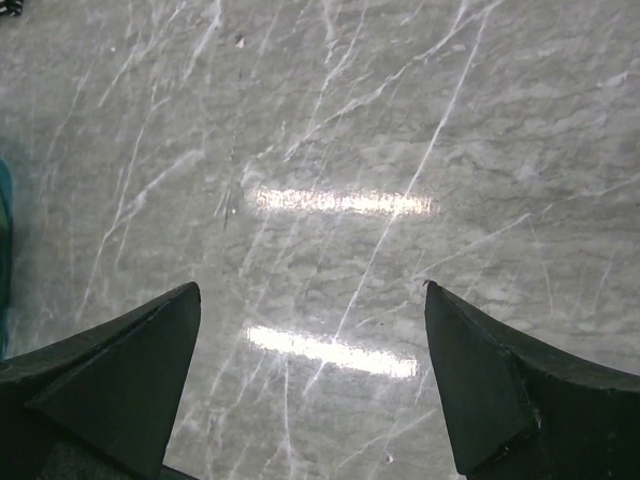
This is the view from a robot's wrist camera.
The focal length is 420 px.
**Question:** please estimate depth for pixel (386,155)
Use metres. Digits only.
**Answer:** 0.332

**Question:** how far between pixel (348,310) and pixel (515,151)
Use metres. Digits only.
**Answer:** 0.171

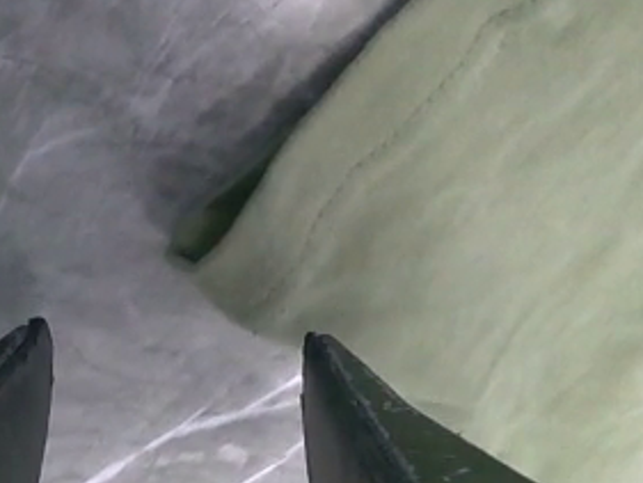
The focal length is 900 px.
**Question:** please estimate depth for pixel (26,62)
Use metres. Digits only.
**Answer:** 0.121

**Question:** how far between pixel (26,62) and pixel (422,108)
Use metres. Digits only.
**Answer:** 0.066

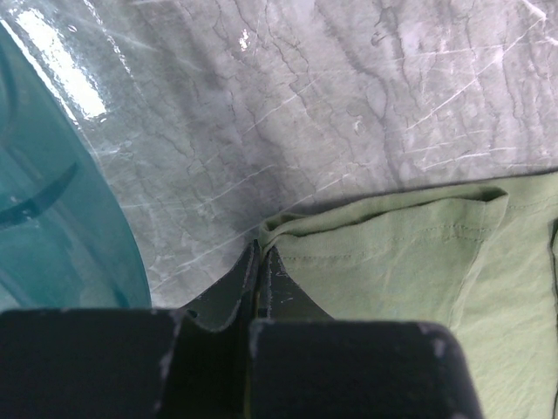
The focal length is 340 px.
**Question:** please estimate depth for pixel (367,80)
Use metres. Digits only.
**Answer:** 0.137

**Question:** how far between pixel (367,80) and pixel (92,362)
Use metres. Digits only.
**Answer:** 0.136

